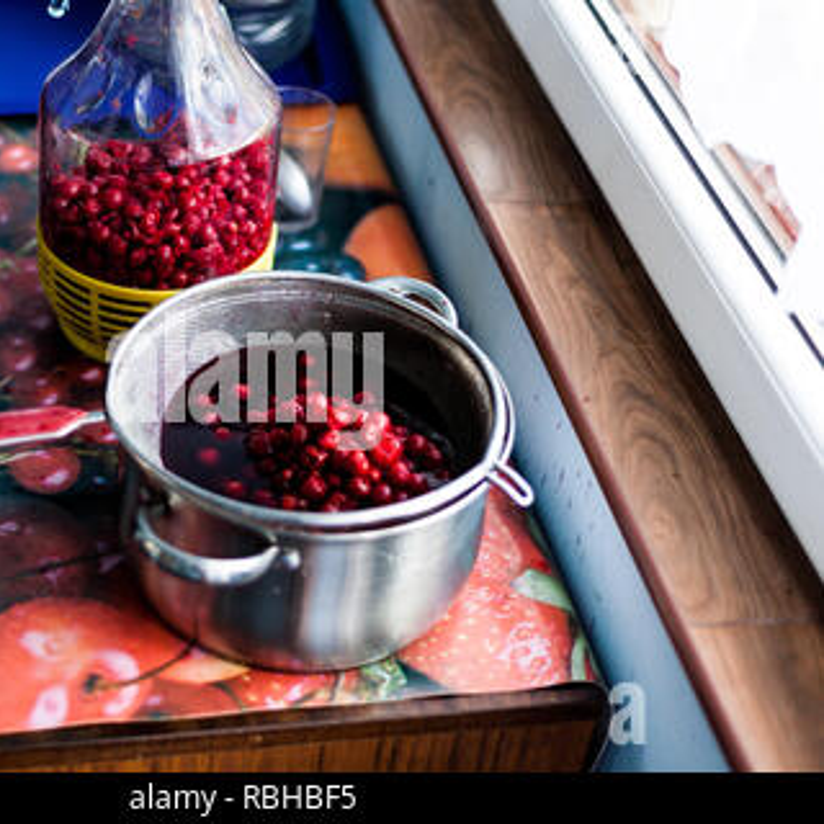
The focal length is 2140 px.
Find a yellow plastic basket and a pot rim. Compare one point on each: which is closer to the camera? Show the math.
Yellow plastic basket: at (106, 299), depth ~ 130.5 cm
Pot rim: at (323, 518), depth ~ 107.2 cm
Compare the depths: 107.2 < 130.5
Closer to the camera: pot rim
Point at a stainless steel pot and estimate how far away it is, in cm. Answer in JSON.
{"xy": [307, 552], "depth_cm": 108.6}
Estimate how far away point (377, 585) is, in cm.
111.2
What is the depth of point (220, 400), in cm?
121.6
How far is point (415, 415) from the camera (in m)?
1.230
